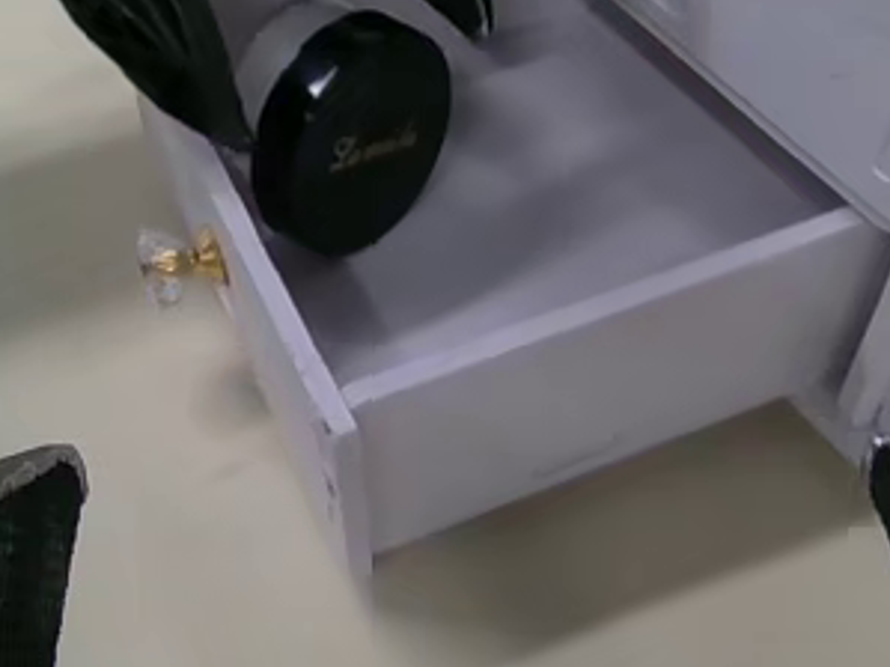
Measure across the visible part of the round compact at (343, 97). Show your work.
Real span ≈ 5.2 cm
Opposite edges: (288, 238), (377, 14)
Span in pixels = sqrt((377 - 288)^2 + (238 - 14)^2) = 241 px
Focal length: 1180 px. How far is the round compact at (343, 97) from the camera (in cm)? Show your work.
Distance = focal length * real span / span in pixels = 1180 * 5.2 / 241 = 25.5 cm
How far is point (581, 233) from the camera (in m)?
0.290
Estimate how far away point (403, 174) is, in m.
0.279
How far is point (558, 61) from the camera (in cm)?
33.0
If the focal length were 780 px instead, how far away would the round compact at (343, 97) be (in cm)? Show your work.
Distance = focal length * real span / span in pixels = 780 * 5.2 / 241 = 16.8 cm
